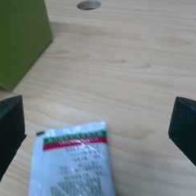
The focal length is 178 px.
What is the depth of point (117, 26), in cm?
30.0
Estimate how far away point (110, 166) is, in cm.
14.9
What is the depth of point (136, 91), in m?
0.201
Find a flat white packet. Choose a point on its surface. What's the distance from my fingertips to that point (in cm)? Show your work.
Where the fingertips would meet: at (92, 108), depth ≈ 11.2 cm
Flat white packet: at (73, 162), depth ≈ 14.6 cm
Ahead = object depth − fingertip depth = 14.6 − 11.2 = 3.4 cm
Right of the fingertips ≈ -1.3 cm
Down from the fingertips ≈ 4.7 cm
Straight-line distance = √(ahead² + right² + down²) = √(3.4² + (-1.3)² + 4.7²) = 5.9 cm
